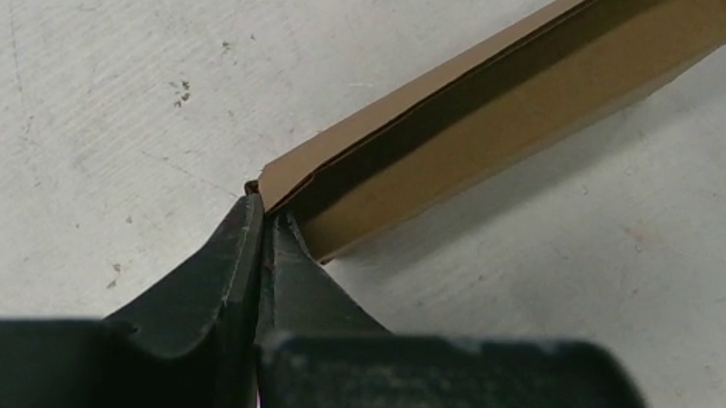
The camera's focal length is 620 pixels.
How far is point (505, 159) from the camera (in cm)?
14.8
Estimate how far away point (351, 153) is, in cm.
14.7
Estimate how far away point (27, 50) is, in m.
0.27
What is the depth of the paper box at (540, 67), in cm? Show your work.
Real size ≈ 3.0 cm
Edges: (516, 24), (575, 130)
Size in the image = √((575 − 516)² + (130 − 24)²) = 121 px
Depth = focal length × real size / size in the image = 620 × 3.0 / 121 = 15.4 cm
